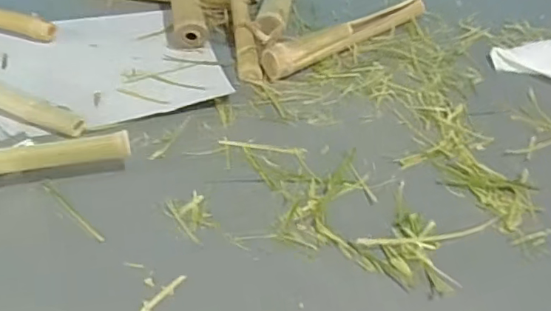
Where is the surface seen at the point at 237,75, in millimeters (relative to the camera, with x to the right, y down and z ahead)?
(-40, -85, 551)

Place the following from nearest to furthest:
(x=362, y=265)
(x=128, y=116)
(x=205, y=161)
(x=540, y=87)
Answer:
(x=362, y=265) < (x=205, y=161) < (x=128, y=116) < (x=540, y=87)

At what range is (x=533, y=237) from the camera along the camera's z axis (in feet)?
1.232

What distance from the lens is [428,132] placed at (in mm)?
484

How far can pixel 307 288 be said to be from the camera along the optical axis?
0.330 meters

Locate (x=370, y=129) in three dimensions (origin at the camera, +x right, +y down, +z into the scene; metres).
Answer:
(0.089, -0.025, 0.485)

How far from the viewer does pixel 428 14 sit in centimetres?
69.0

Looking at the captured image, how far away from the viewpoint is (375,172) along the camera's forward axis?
43.3cm

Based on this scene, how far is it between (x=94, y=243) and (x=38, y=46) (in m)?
0.331

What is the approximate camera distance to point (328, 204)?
40.1cm

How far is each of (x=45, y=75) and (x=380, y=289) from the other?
0.414 metres

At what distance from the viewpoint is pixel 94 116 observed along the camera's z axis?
0.486 m

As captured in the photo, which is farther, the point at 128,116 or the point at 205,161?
the point at 128,116

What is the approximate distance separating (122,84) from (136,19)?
0.484 ft

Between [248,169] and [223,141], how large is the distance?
1.72 inches

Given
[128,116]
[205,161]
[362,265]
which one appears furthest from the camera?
[128,116]

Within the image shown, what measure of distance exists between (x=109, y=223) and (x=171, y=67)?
0.783 ft

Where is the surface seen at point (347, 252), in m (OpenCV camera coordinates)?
(0.050, 0.067, 0.354)

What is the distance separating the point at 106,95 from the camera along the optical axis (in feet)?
1.695

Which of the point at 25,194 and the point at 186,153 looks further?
the point at 186,153

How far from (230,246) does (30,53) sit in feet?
1.216

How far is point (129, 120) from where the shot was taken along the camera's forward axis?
0.483m

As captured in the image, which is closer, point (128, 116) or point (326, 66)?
point (128, 116)
